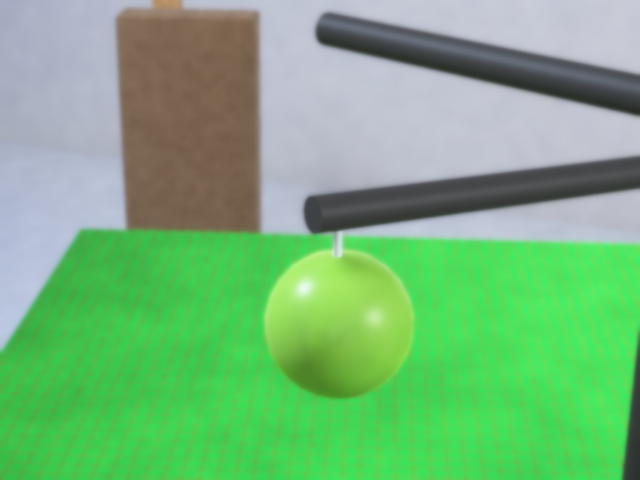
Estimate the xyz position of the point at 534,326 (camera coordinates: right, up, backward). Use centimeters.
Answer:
(14.1, -5.7, -82.1)

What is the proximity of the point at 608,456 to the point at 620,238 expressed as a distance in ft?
9.38

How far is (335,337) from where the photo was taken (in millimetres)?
336

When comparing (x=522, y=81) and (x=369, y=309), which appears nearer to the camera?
(x=369, y=309)

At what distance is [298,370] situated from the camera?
0.34 metres

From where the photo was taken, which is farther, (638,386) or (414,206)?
(638,386)

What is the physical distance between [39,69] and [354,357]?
12.756ft

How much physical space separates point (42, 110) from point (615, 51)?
187.9 centimetres

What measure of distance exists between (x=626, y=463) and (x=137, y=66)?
4.462ft

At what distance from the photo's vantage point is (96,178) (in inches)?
152.97

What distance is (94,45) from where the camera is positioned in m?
3.96

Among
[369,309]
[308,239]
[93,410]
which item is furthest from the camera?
[308,239]

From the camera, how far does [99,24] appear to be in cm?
392.4

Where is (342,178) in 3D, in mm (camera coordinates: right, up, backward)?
(68, 186, -3781)

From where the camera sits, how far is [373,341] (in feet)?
1.11

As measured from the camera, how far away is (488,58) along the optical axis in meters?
0.44

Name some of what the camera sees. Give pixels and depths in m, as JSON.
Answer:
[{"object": "ball", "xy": [339, 324], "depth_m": 0.336}]

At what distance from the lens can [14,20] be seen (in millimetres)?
4041
